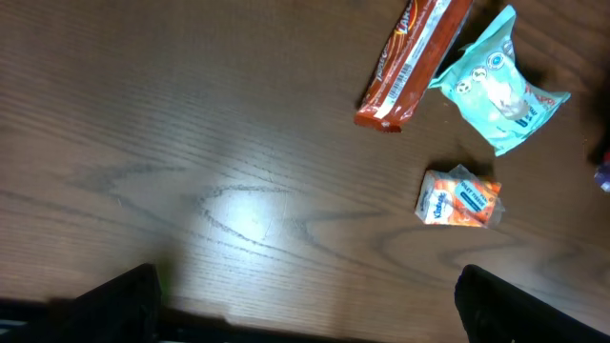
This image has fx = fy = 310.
required end effector move to reach the teal packet near x=507, y=108 (m; use signs: + is right and down and forward): +0.176, -0.004, +0.196
TCP approach offset of the small orange packet near x=458, y=201 (m): 0.198
